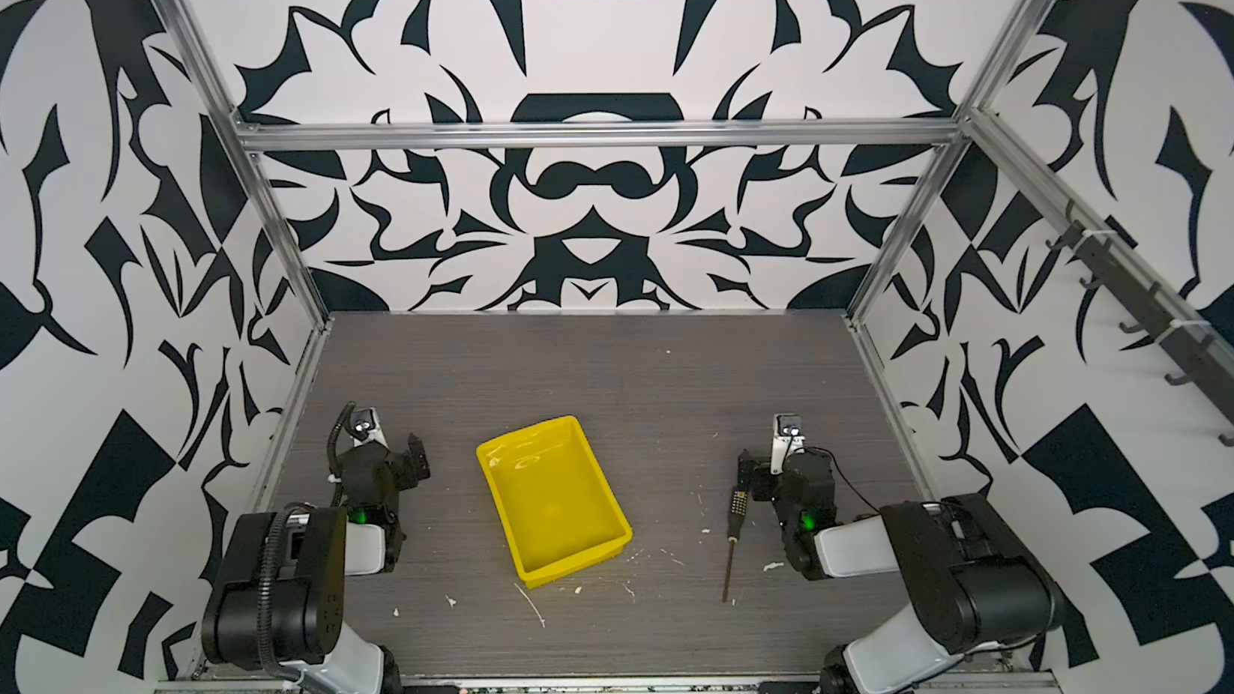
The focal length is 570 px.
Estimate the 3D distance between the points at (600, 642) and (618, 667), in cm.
4.1
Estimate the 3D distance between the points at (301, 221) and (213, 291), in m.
0.25
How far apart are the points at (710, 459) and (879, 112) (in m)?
0.65
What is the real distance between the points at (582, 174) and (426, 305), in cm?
46.9
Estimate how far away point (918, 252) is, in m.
1.09
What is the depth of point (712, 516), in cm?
94.3
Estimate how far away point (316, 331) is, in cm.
128.3
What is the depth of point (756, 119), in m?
0.96
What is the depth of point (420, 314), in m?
1.27
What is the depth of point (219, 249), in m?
0.94
